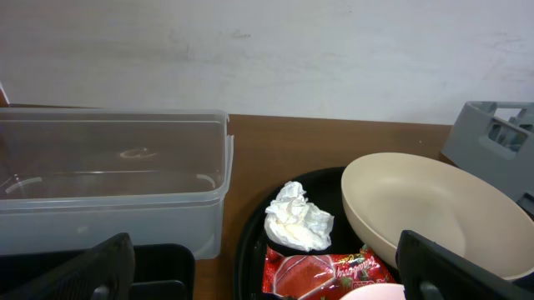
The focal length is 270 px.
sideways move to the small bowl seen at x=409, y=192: 20.3 centimetres right.
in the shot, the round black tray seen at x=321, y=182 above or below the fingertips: Above.
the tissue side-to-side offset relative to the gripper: 3.2 centimetres right.
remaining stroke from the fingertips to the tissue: 16.0 centimetres.
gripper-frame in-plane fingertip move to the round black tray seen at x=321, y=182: 7.8 centimetres right and 15.2 centimetres down.
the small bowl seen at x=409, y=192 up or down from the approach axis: Down.
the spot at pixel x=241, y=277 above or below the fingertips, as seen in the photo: Below.
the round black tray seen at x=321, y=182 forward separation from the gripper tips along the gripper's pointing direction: 27.7 centimetres.
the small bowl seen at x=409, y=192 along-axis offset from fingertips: 25.6 centimetres.
